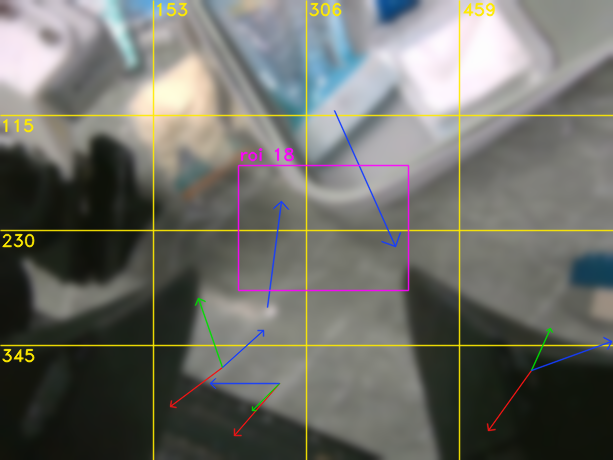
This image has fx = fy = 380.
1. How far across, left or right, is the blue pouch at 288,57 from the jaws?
Left 15 mm
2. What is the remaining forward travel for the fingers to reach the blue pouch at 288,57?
193 mm
